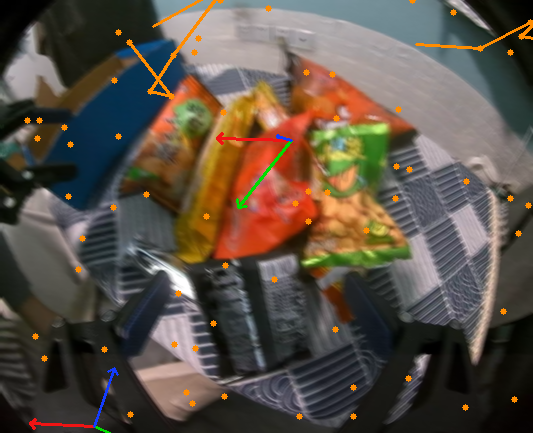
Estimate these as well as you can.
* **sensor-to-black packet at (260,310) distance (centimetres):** 13.7
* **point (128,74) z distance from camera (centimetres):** 20.1
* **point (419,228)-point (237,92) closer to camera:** point (419,228)
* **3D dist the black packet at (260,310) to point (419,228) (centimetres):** 22.6
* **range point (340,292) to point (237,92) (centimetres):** 31.2
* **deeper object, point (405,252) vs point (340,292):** point (340,292)
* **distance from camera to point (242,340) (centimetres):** 13.1
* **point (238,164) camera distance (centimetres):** 22.0
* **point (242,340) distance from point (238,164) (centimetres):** 17.2
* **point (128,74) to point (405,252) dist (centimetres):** 37.7
